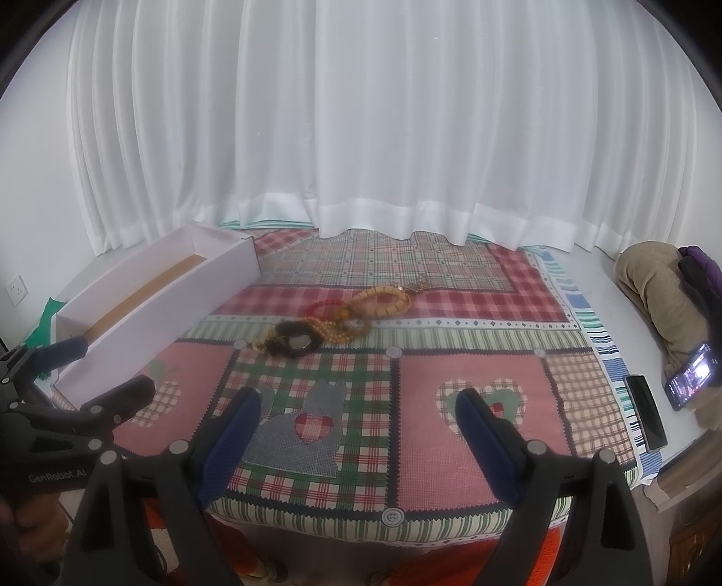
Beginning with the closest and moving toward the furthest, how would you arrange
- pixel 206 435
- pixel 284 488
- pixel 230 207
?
pixel 206 435 → pixel 284 488 → pixel 230 207

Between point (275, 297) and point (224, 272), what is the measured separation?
0.113m

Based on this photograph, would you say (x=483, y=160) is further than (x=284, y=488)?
Yes

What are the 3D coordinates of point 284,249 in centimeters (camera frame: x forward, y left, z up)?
(66.6, 17.9, 15.4)

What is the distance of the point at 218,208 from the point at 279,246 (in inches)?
12.22

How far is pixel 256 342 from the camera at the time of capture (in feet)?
1.394

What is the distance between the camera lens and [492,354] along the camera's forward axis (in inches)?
15.18

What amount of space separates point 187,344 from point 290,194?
53.4 cm

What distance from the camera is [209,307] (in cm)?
48.2

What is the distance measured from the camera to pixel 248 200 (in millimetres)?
748

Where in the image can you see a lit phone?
(693, 376)

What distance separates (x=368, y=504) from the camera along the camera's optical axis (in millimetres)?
237

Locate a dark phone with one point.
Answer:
[646, 416]

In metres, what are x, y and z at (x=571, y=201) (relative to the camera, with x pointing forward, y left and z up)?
(0.573, -0.624, 0.318)

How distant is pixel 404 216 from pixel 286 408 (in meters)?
0.520

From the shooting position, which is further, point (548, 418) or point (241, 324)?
point (241, 324)

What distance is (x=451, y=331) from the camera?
427 millimetres

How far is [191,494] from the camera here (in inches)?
2.03

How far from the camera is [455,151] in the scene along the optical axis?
549mm
